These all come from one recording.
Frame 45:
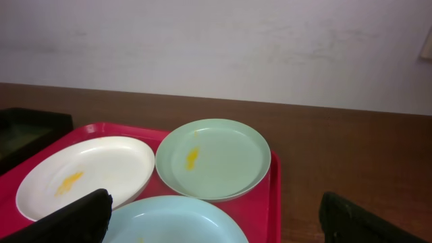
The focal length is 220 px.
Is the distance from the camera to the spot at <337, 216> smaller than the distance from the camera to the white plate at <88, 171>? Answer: yes
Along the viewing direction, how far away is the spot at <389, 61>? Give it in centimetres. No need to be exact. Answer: approx. 51 centimetres
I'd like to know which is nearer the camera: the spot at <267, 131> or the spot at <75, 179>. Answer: the spot at <75, 179>
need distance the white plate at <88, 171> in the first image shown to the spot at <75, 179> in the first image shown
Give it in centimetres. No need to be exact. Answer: approx. 2 centimetres
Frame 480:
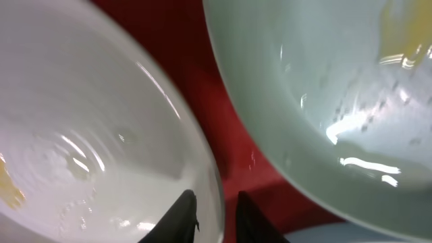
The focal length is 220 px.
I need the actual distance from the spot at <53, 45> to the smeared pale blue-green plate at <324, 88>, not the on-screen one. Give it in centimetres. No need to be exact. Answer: approx. 11 centimetres
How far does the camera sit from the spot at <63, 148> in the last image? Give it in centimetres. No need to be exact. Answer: approx. 11 centimetres
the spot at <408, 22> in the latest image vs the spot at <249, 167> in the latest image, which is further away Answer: the spot at <249, 167> in the latest image
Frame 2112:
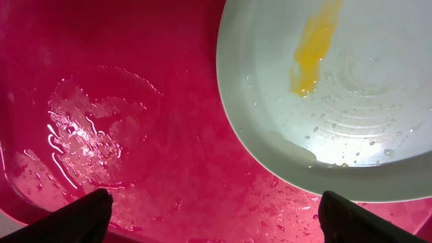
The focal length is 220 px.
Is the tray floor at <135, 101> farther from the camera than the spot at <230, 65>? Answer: yes
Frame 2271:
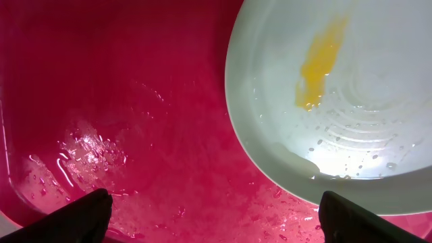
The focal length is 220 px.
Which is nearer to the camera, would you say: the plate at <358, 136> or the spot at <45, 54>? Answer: the plate at <358, 136>
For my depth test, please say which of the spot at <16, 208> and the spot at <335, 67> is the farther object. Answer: the spot at <16, 208>
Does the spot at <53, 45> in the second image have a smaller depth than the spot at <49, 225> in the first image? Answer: no
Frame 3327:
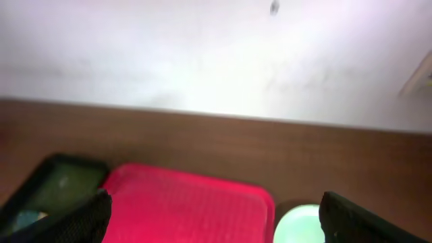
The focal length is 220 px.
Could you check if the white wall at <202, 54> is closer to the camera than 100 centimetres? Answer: yes
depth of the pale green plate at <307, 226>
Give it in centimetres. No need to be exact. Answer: approx. 46 centimetres
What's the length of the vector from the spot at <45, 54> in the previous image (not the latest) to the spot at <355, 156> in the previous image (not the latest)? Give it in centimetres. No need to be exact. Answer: approx. 26 centimetres
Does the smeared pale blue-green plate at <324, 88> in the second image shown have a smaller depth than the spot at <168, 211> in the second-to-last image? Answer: yes
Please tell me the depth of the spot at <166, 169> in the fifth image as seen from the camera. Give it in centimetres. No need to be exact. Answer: approx. 59 centimetres
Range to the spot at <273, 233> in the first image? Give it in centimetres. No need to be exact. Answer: approx. 26 centimetres
